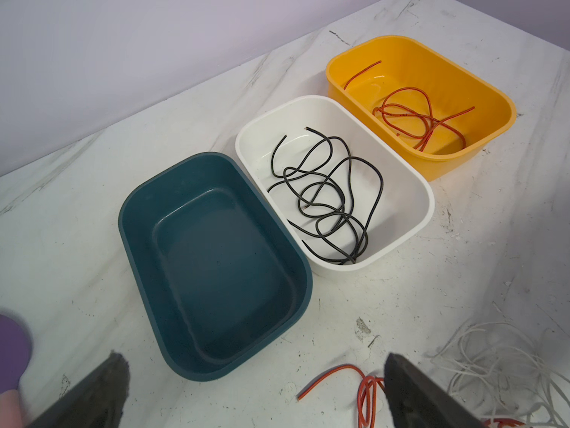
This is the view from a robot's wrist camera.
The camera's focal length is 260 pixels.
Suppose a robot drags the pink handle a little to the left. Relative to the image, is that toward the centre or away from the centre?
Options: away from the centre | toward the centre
away from the centre
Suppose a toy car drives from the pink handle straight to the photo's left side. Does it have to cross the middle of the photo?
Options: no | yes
no
